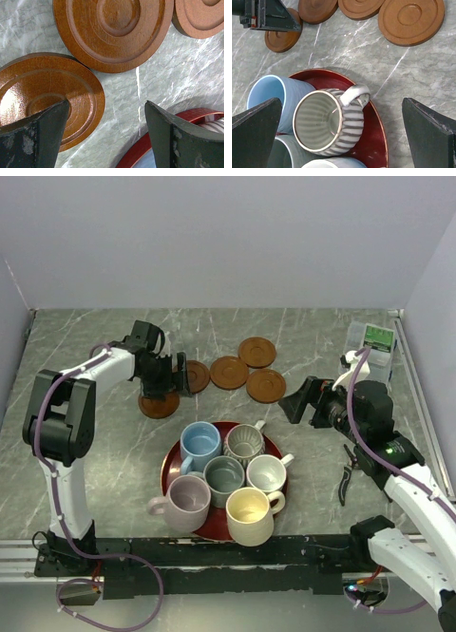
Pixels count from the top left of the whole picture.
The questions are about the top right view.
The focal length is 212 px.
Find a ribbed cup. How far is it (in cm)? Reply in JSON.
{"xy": [326, 122], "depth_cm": 35.7}
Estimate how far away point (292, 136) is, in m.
0.329
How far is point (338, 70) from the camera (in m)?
0.402
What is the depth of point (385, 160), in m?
0.314
